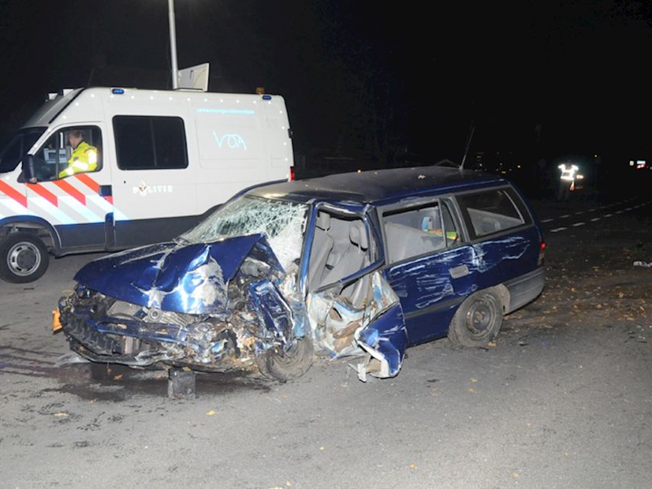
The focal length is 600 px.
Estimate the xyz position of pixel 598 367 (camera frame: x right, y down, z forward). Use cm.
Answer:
(236, 106, 533)

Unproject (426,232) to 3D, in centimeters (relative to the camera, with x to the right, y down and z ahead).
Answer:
(96, -12, 576)

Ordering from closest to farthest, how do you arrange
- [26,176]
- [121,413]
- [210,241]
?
1. [121,413]
2. [210,241]
3. [26,176]

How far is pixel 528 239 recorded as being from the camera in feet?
20.2

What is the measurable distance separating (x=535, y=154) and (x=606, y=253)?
2352 centimetres

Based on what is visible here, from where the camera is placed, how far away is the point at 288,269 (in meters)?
4.86

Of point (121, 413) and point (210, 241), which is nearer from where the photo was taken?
point (121, 413)

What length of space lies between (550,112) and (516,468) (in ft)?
134

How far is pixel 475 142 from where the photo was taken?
39.6m

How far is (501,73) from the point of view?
35.1 meters

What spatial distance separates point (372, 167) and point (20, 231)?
88.6ft

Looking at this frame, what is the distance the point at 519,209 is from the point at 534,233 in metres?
0.28

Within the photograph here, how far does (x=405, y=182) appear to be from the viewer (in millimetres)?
5679

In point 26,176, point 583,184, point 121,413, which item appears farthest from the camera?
point 583,184

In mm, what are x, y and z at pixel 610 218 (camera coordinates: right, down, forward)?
(7535, -679, 16314)

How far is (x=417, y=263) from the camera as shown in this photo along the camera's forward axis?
5164mm

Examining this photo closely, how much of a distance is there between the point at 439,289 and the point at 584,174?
79.0 feet

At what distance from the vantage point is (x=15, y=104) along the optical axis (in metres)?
38.9

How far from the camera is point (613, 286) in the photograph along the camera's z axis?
8.25 metres

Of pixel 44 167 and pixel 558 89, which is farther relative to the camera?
pixel 558 89

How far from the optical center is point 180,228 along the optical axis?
30.6 feet

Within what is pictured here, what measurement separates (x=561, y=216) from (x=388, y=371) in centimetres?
1380

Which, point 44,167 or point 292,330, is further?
point 44,167
